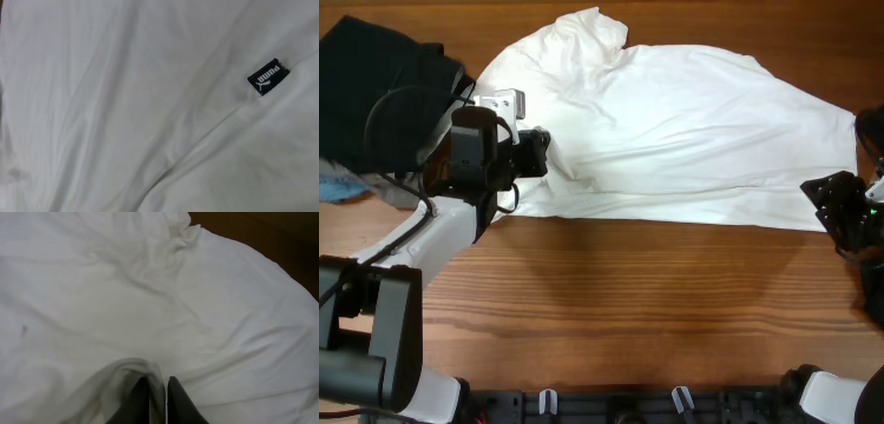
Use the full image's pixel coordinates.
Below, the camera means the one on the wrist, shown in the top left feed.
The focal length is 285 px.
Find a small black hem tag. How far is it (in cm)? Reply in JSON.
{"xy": [268, 75], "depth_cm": 13.3}
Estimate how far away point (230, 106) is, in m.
0.162
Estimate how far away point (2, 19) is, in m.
0.349
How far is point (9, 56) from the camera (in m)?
0.356
